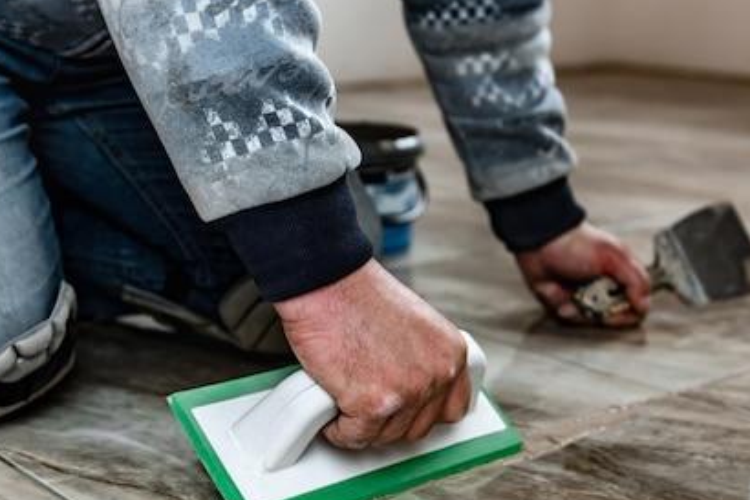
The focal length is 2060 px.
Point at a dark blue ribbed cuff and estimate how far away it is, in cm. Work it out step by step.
Location: (299, 240)
Opposite edges: (236, 251), (361, 231)
Apparent size = sqrt((361 - 236)**2 + (251 - 231)**2) = 127 px
Physical size ~ 8.3 cm
Distance from the camera = focal length * physical size / apparent size = 2060 * 8.3 / 127 = 134.6 cm
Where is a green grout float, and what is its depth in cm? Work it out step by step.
Location: (304, 462)
Opposite edges: (194, 447), (520, 444)
Apparent size = sqrt((520 - 194)**2 + (447 - 444)**2) = 326 px
Physical size ~ 22.5 cm
Distance from the camera = focal length * physical size / apparent size = 2060 * 22.5 / 326 = 142.2 cm
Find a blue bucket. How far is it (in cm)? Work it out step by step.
Location: (392, 178)
Opposite edges: (381, 123), (405, 251)
Apparent size = sqrt((405 - 381)**2 + (251 - 123)**2) = 130 px
Physical size ~ 13.4 cm
Distance from the camera = focal length * physical size / apparent size = 2060 * 13.4 / 130 = 212.3 cm
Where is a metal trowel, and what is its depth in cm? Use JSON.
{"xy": [688, 266], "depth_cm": 190.5}
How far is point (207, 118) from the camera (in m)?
1.344
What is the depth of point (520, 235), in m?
1.816
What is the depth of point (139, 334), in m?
1.846
